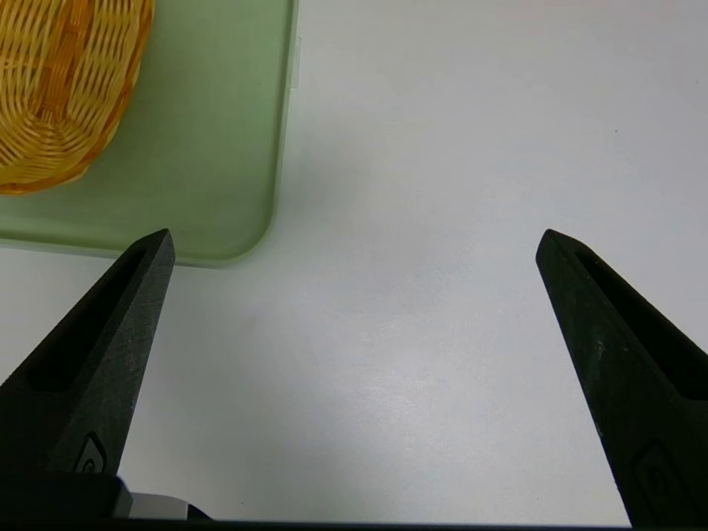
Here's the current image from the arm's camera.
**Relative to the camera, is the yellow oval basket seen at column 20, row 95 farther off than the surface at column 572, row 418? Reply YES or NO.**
NO

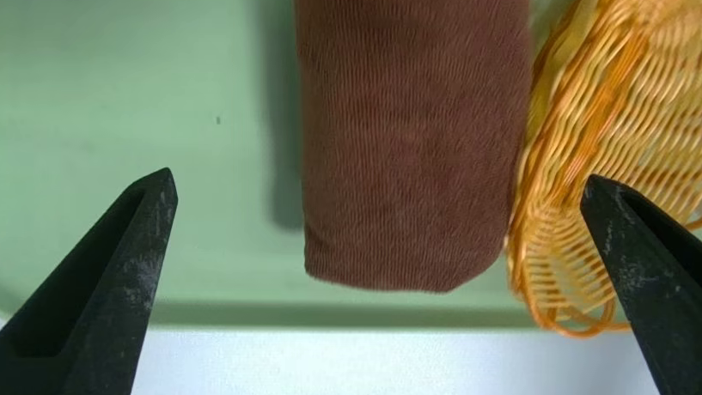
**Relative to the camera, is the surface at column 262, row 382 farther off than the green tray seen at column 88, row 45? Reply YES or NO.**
YES

